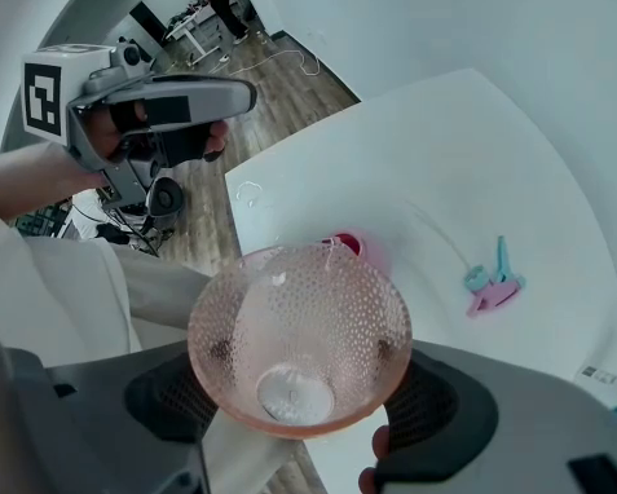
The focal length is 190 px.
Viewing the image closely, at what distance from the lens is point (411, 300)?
0.761ft

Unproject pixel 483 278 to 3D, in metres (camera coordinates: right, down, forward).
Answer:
(0.203, 0.038, 0.186)

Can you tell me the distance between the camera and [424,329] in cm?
21.9

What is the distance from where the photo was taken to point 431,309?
222mm

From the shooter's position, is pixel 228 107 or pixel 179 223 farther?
pixel 179 223

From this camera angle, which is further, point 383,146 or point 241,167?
point 241,167

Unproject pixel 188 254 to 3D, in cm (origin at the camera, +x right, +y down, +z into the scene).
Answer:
(-92.7, 5.8, 137.2)

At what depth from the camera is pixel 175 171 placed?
1690mm

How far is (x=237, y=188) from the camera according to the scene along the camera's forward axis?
0.353 m

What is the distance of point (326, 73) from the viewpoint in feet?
4.614

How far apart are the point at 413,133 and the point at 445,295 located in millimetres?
254

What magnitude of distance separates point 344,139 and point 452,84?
0.263 m

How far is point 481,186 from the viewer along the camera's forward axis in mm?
228

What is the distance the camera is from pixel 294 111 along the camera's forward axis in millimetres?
1398

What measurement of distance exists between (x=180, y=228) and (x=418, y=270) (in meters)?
1.742

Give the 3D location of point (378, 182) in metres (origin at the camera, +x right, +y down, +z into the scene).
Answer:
(0.104, -0.095, 0.277)

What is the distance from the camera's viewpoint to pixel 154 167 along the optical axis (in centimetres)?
14.5

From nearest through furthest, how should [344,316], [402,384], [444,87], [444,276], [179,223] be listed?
[402,384], [344,316], [444,276], [444,87], [179,223]

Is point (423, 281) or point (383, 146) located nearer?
point (423, 281)

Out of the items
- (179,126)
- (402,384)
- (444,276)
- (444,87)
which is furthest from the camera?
(444,87)

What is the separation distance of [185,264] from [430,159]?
63.00 inches

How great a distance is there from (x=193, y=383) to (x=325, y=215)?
0.857ft

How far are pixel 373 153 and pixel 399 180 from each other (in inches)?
2.50
